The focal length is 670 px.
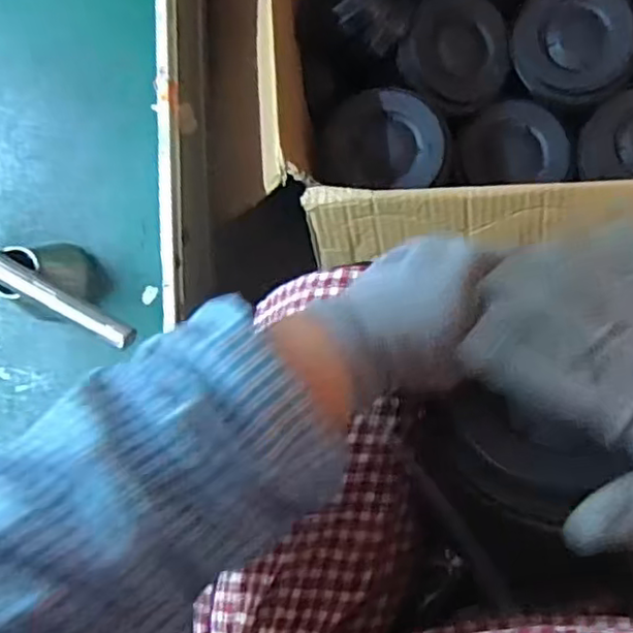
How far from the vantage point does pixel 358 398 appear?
0.307m

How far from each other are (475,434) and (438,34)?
46.0 centimetres

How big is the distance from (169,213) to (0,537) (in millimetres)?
336

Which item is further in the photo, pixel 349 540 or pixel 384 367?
pixel 349 540

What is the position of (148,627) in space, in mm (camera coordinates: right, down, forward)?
(-61, 116, 267)

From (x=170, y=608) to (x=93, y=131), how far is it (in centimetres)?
41.5

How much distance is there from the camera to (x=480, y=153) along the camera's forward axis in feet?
2.183

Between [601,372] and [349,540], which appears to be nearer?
[601,372]

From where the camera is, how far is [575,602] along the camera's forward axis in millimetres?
355

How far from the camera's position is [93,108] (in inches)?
22.41

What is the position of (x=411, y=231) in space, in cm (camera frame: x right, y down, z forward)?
(8.2, -7.1, 55.5)

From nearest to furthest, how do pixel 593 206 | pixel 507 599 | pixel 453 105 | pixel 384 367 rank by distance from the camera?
pixel 384 367 < pixel 507 599 < pixel 593 206 < pixel 453 105

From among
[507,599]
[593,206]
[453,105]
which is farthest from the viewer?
[453,105]

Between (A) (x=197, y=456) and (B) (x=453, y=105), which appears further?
(B) (x=453, y=105)

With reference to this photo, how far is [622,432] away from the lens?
27.8 cm

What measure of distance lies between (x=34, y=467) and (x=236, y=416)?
0.076 m

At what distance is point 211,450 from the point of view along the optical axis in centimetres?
27.4

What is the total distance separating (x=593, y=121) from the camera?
630 millimetres

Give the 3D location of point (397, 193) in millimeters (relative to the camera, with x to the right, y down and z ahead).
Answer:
(68, -101, 539)

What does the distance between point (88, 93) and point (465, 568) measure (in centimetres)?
46.2

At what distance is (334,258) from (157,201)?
15.2 cm

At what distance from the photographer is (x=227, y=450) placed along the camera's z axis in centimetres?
27.6

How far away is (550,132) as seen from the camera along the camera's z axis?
0.647 m
